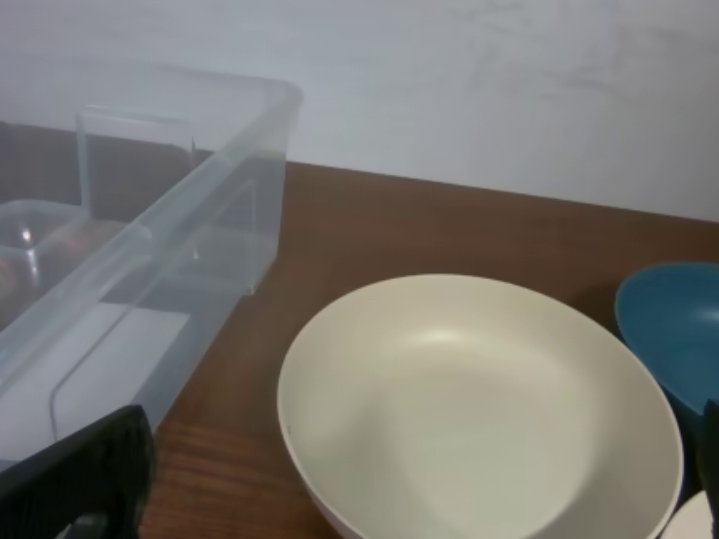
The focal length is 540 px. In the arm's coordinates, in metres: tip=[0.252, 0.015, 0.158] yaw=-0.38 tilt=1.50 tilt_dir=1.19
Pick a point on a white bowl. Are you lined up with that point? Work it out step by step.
White bowl: pixel (479, 428)
Spot straight below the gripper: below the image
Gap right in the image ≈ 0.056 m
Gap up in the image ≈ 0.158 m
Image right, in the arm's axes = (cos(yaw), sin(yaw)) = (cos(-0.38), sin(-0.38)) = (0.929, -0.371)
Image up, in the arm's axes = (-sin(yaw), cos(yaw)) = (0.371, 0.929)
Move = gap right × image right + gap up × image up = 0.056 × (0.929, -0.371) + 0.158 × (0.371, 0.929) = (0.111, 0.126) m
Goal = tip + move = (0.252, 0.015) + (0.111, 0.126) = (0.363, 0.141) m
Distance to move = √(0.111² + 0.126²) = 0.168 m
Lined up (within 0.02 m)? 0.168 ≥ 0.02, so no
